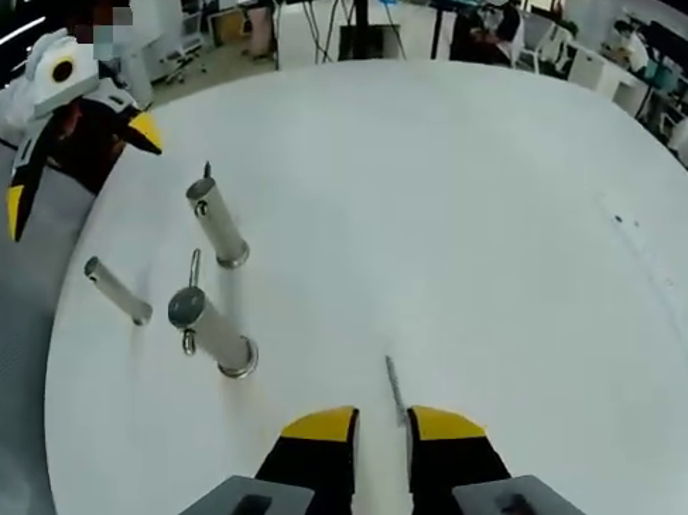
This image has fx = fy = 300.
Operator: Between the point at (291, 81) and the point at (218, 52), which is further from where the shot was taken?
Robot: the point at (218, 52)
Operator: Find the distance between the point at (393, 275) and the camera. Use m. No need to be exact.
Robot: about 0.19 metres
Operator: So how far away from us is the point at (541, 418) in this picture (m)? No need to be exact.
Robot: about 0.13 metres
